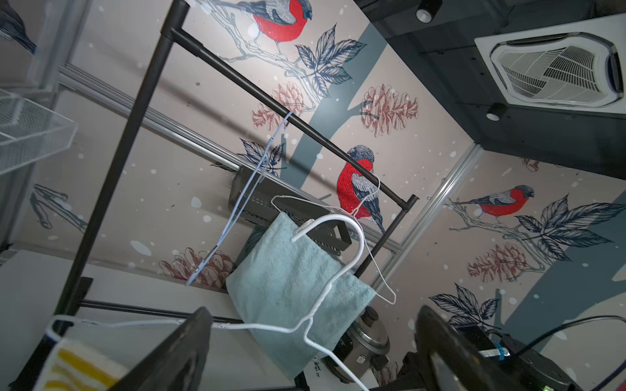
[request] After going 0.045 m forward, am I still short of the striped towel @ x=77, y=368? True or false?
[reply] false
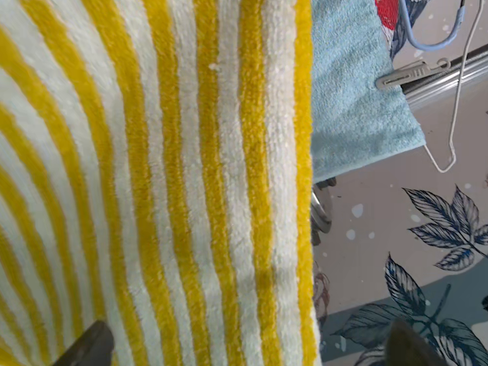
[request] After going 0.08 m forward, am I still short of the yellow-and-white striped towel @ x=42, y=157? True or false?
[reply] false
